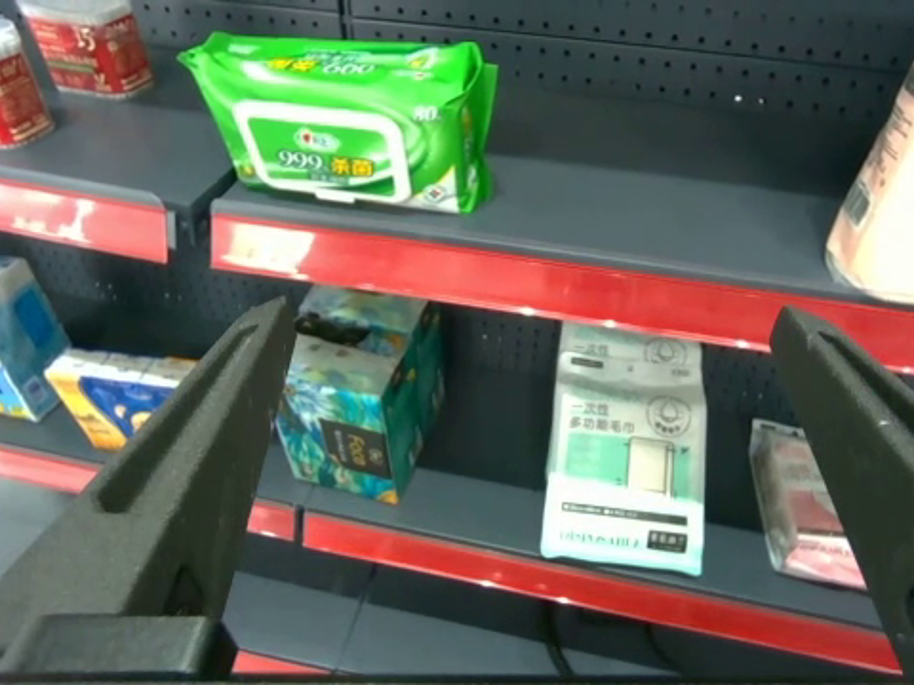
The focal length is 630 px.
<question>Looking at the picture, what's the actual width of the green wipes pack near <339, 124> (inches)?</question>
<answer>4.0</answer>
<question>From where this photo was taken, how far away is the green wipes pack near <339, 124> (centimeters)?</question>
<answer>38.3</answer>
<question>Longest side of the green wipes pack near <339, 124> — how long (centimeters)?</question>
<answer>17.9</answer>
